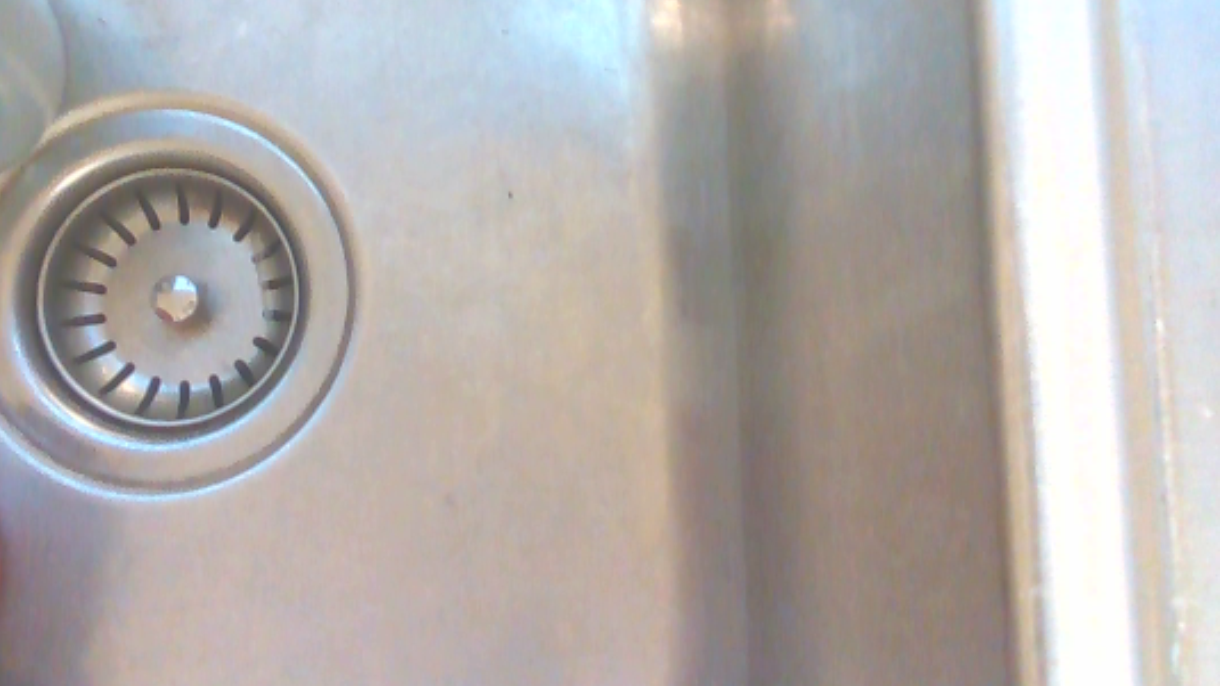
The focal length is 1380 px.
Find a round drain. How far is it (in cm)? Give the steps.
Location: (167, 281)
Edges: (39, 299), (297, 299)
Apparent span = 297 - 39 = 258 px
Actual span ≈ 7.7 cm
Distance from the camera = focal length × actual span / apparent span = 1380 × 7.7 / 258 = 41.2 cm
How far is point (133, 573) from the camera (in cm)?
40.4
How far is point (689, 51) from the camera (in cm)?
40.8
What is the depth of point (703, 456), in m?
0.404
